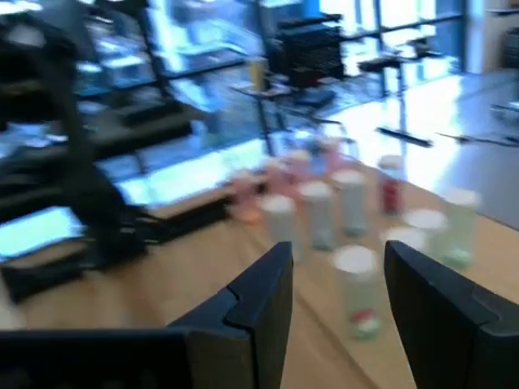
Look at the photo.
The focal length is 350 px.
The approach depth from the fingertips to the bottles is about 8.8 cm.
To grasp the bottles, the jaws have to slide right.
To point straight at the bottles, the robot's hand shifts in its camera picture down.
